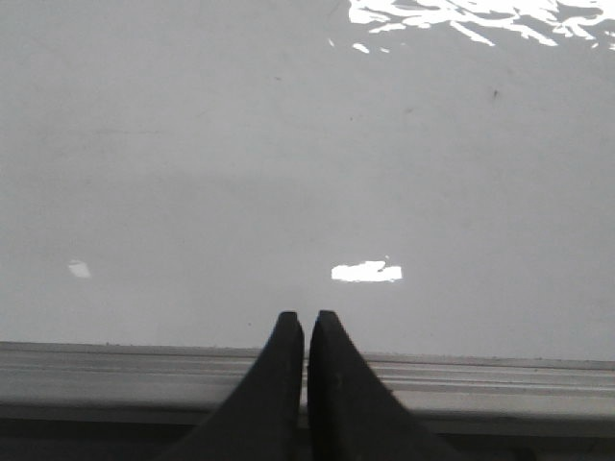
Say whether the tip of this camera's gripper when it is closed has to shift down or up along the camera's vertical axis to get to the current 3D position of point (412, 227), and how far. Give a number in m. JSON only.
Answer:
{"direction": "up", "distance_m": 0.027}

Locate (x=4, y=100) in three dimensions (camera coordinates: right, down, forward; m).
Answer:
(-0.112, -0.041, 0.177)

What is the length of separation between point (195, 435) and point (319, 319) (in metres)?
0.047

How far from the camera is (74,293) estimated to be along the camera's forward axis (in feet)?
0.564

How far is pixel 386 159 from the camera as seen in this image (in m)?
0.171

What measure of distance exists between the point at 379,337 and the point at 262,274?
47 mm

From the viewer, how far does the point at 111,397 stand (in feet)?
0.504

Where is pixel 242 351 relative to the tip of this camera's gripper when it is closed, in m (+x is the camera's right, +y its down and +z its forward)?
(-0.023, 0.016, 0.051)

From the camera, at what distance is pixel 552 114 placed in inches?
6.98

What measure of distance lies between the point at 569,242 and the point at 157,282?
148 millimetres

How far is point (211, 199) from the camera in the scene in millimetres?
173

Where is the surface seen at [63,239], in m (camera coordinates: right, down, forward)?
(-0.088, 0.010, 0.173)

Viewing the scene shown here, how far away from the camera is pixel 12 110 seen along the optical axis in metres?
0.177

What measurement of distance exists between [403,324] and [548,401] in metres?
0.051

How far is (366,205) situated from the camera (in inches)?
6.70

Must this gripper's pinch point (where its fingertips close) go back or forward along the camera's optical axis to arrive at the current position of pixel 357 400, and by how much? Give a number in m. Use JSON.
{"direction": "back", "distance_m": 0.040}

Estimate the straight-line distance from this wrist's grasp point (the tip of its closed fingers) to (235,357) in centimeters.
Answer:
5.9

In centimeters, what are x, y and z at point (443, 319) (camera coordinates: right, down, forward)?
(4.8, 3.8, 16.7)

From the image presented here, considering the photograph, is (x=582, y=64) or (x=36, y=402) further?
(x=582, y=64)

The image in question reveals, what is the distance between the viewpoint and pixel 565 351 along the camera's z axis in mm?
165

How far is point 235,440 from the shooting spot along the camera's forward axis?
6.5cm

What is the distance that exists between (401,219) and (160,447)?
0.370ft

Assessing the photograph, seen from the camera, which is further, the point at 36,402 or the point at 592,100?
the point at 592,100

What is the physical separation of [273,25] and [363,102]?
0.144 ft
